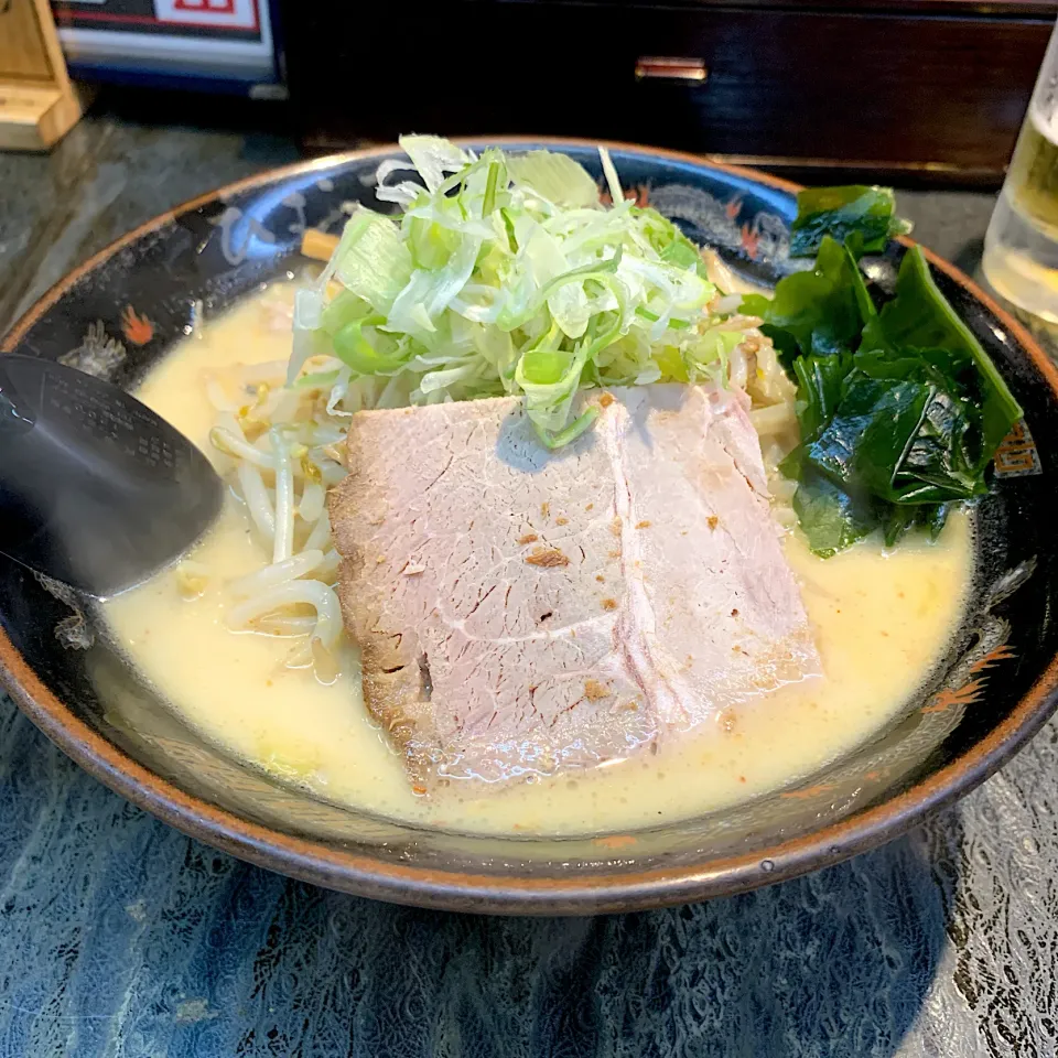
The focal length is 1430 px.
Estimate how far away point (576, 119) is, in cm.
47.5
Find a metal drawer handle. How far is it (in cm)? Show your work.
Location: (670, 68)
Opposite edges: (636, 66), (708, 71)
Apparent size = √((708 - 636)² + (71 - 66)²) = 72 px
True size ≈ 2.3 cm
Depth = focal length · true size / apparent size = 1430 · 2.3 / 72 = 45.7 cm
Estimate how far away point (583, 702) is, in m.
0.291
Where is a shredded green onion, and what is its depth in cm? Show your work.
Location: (504, 291)
Opposite edges: (299, 291), (715, 291)
Apparent size = 715 - 299 = 416 px
True size ≈ 9.2 cm
Depth = focal length · true size / apparent size = 1430 · 9.2 / 416 = 31.6 cm
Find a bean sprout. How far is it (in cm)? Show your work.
Location: (282, 498)
Opposite edges: (278, 427), (284, 561)
Apparent size = √((284 - 278)² + (561 - 427)²) = 134 px
True size ≈ 3.1 cm
Depth = focal length · true size / apparent size = 1430 · 3.1 / 134 = 33.1 cm
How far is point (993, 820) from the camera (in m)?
0.305
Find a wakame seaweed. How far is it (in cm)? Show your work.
Location: (878, 390)
Opposite edges: (832, 189), (911, 526)
Apparent size = √((911 - 832)² + (526 - 189)²) = 346 px
True size ≈ 8.2 cm
Depth = focal length · true size / apparent size = 1430 · 8.2 / 346 = 33.9 cm
